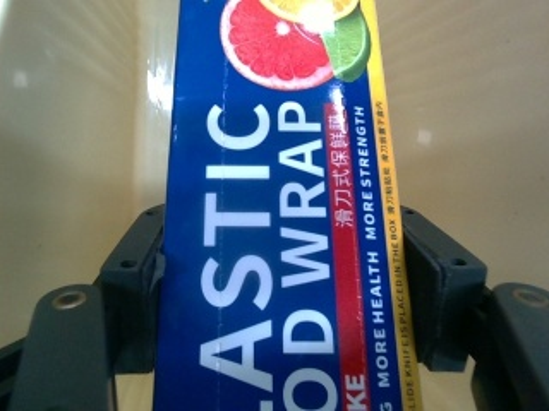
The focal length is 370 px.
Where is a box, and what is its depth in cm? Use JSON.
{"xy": [287, 324], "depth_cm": 7.8}
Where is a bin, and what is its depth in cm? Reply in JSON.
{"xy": [54, 100], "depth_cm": 11.8}
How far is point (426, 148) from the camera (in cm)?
16.7
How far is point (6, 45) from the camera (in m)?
0.091
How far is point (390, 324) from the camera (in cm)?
7.9
